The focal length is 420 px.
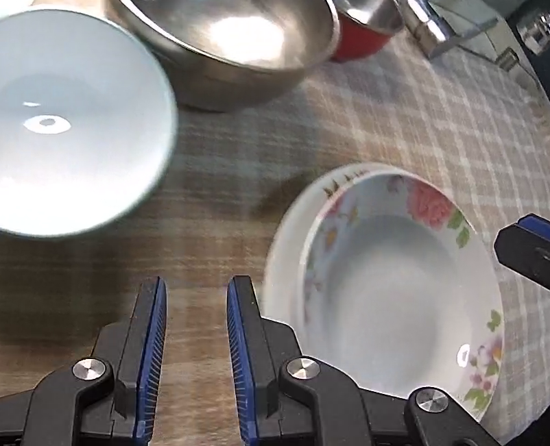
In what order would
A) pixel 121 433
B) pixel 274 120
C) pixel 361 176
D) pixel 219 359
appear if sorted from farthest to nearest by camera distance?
pixel 274 120 > pixel 361 176 > pixel 219 359 > pixel 121 433

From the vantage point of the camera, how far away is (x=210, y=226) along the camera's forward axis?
9.12 inches

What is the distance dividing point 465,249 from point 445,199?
4.0 cm

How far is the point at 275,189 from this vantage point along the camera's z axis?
0.855 ft

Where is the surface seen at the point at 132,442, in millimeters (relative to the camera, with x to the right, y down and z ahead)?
(-24, 42, 68)

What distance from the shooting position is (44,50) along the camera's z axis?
0.17m

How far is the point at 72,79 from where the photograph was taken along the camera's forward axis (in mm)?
178

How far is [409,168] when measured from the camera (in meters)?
0.33

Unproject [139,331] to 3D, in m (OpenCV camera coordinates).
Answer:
(-0.031, 0.026, 0.094)

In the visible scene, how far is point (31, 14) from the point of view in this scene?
0.15 metres

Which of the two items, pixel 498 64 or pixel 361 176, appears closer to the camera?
pixel 361 176

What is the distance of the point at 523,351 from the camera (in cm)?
34.8

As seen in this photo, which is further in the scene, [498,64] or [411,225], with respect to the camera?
[498,64]

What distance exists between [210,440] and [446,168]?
296mm

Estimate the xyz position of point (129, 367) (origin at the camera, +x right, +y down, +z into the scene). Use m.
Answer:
(-0.029, 0.031, 0.081)

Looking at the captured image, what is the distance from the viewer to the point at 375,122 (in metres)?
0.33

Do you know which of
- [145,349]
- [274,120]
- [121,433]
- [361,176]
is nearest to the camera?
[121,433]

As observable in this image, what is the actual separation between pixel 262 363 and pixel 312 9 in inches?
9.42

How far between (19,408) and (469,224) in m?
0.29

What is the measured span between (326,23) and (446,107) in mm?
221

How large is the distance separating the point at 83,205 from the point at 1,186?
0.04 meters

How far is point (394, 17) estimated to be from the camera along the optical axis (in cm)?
32.4

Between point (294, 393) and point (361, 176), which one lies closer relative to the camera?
point (294, 393)
